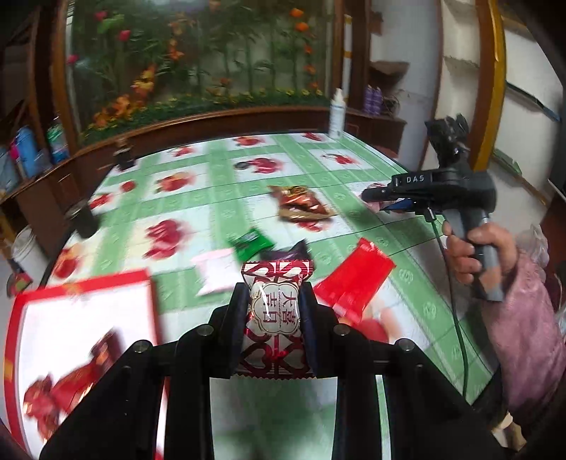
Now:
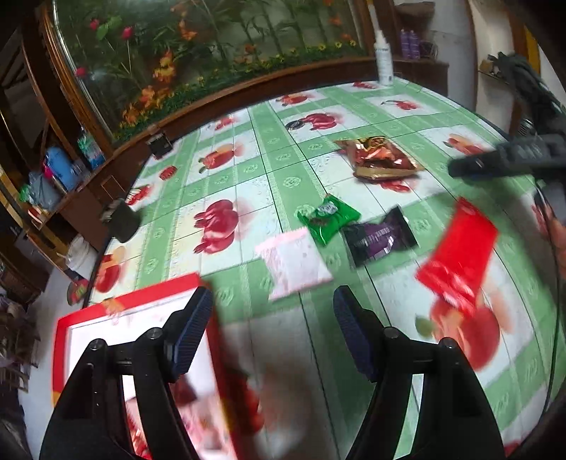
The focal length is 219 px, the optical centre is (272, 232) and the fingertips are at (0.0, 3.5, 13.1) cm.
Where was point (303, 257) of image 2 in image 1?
[225, 268]
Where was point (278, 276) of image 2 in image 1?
[205, 280]
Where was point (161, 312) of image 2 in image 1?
[113, 297]
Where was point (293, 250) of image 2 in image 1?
[218, 263]
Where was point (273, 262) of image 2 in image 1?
[203, 269]
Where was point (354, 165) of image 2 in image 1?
[279, 206]
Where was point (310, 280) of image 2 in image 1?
[228, 284]
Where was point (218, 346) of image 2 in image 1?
[156, 326]
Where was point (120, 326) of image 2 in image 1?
[76, 306]
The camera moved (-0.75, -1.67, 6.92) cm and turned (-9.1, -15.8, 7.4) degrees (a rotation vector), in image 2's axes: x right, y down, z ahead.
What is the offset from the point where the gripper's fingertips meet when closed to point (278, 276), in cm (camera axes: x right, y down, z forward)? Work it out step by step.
In image 1: (205, 280)
Lens distortion: too large to triangulate
Estimated depth ≈ 17.5 cm
Right of the camera = (x − centre x) × depth / focal length = (278 − 272) × 17.5 / 219 = 0.5 cm
Down from the camera = (y − centre y) × depth / focal length = (276 − 232) × 17.5 / 219 = 3.5 cm
Offset = (right, down, depth) − fingertips = (0.5, 3.5, 17.5) − (0.0, 3.5, 13.1) = (0.5, 0.0, 4.4) cm
Between the fingers? no
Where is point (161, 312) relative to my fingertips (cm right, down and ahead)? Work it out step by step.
In image 1: (113, 297)
Lens distortion: too large to triangulate
Estimated depth ≈ 19.4 cm
Right of the camera ≈ -11.5 cm
Down from the camera ≈ 8.3 cm
Offset = (right, down, depth) − fingertips = (-11.5, 8.3, 19.4) − (0.0, 3.5, 13.1) = (-11.5, 4.8, 6.3) cm
Between the fingers? no
